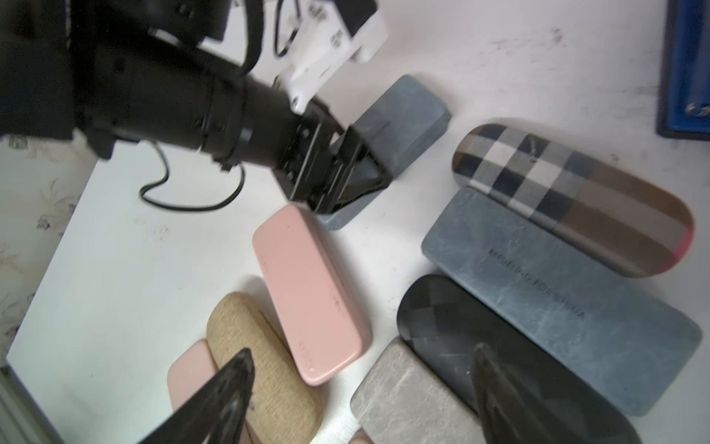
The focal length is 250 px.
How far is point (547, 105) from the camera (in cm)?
23.4
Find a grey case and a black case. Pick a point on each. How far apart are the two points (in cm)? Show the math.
Grey case: pixel (625, 341), depth ≈ 15.5 cm
Black case: pixel (445, 321), depth ≈ 18.7 cm
Gap in the image plane ≈ 10.0 cm
Depth gap = 18.7 - 15.5 = 3.2 cm
Straight-line distance = √(gap in the image plane² + depth gap²) = √(10.0² + 3.2²) = 10.5 cm
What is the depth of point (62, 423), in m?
0.364
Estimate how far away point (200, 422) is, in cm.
6.6
